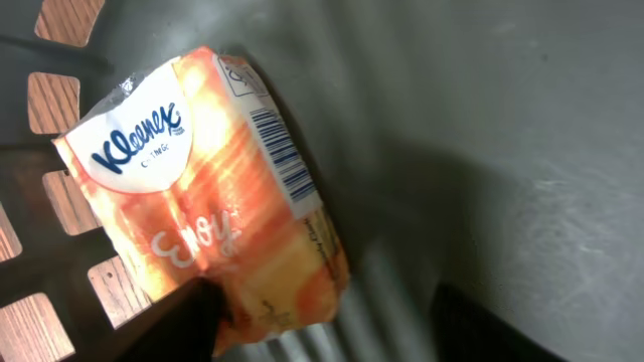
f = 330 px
<question>depth of the point at (230, 181)
Answer in centimeters.</question>
<answer>8.1 cm</answer>
<question>Based on this photo, what's the distance between the point at (482, 258) and the point at (18, 180)? Answer in centimeters.</question>
<answer>12.4 cm</answer>
<question>Looking at this photo, would you say the point at (496, 40) is nearer to the camera than the point at (324, 341)?</question>
<answer>Yep</answer>
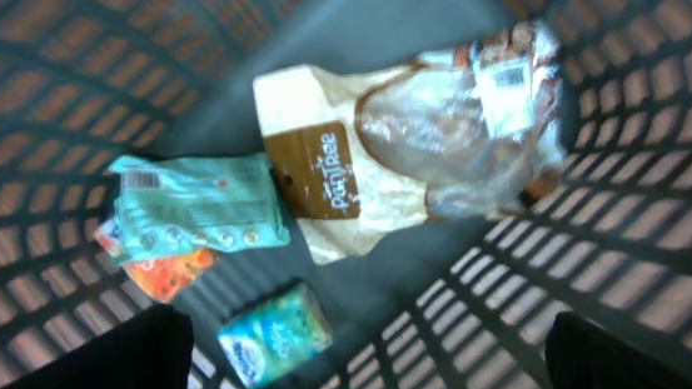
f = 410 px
<question>depth of the point at (422, 120)
Answer in centimeters.</question>
<answer>28.6 cm</answer>
<question>Based on this photo, what's the distance between the point at (133, 383) and the point at (583, 282)? Answer in centimeters.</question>
<answer>19.0 cm</answer>
<question>Looking at this photo, would you say the point at (177, 23) is nearer to the camera than the point at (133, 383)?</question>
<answer>Nope</answer>
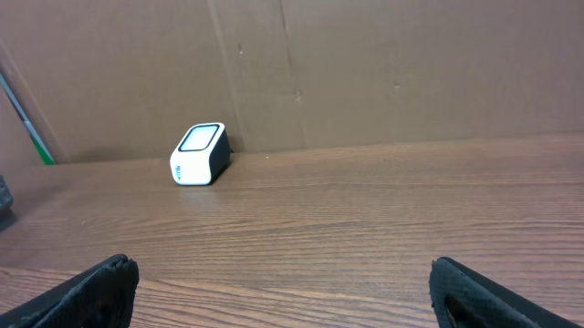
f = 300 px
<question>depth of the point at (82, 152)
Answer in centimeters.</question>
<answer>85.3 cm</answer>
<question>Based on this photo, what's the distance between the point at (266, 98) and the point at (82, 152)? Answer in centimeters.</question>
<answer>60.5 cm</answer>
<question>Looking at this photo, would you say the point at (266, 98) is nearer to the camera than the point at (160, 277)?</question>
<answer>Nope</answer>
